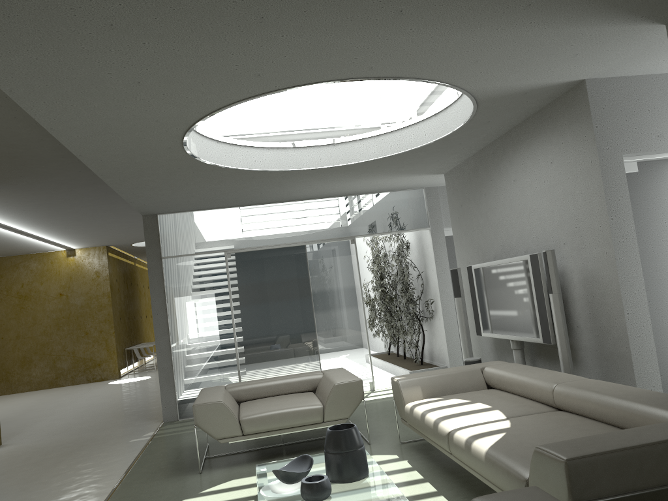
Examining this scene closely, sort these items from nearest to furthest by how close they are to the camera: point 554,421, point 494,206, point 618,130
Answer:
1. point 554,421
2. point 618,130
3. point 494,206

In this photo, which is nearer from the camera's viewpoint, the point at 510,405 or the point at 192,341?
the point at 510,405

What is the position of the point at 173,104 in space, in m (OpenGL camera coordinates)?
(-1.05, 0.96, -3.80)

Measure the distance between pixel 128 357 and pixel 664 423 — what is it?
14794mm

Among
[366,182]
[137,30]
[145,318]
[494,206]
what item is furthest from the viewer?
[145,318]

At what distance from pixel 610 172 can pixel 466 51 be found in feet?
5.26

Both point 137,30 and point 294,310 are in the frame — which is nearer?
point 137,30

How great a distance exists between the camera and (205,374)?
7.56m

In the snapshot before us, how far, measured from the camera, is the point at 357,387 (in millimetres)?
5086

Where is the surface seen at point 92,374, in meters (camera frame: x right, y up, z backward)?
(-5.87, -3.02, -14.04)

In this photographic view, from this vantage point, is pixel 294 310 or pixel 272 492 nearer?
pixel 272 492

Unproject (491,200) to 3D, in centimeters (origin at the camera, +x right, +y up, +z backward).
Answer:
(168, 53, -616)

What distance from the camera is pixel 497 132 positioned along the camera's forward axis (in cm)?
562

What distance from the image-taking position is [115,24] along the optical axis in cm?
269

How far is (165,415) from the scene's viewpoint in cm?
744

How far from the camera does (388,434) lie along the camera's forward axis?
17.5 ft

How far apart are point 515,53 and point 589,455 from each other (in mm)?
2483

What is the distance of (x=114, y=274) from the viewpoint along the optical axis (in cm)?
1495

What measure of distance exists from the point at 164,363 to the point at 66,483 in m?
2.49

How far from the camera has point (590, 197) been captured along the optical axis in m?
4.45

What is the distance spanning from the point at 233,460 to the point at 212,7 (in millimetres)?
3884

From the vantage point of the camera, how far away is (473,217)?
6.67m

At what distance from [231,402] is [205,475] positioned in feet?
2.31
